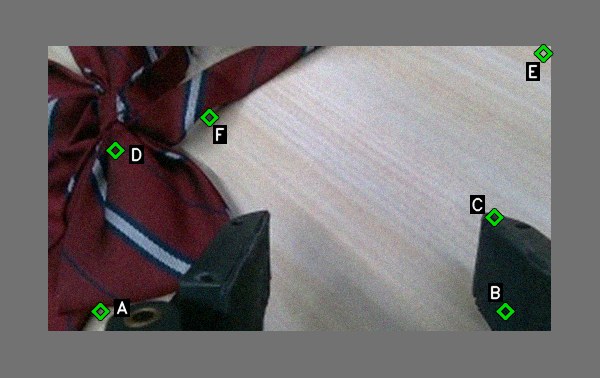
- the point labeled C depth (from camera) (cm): 8.7
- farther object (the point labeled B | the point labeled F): point labeled F
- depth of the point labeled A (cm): 13.2
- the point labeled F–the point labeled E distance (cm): 12.1
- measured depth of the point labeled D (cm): 13.4
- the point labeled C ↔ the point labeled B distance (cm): 2.1
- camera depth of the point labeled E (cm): 13.5
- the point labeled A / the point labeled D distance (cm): 5.2
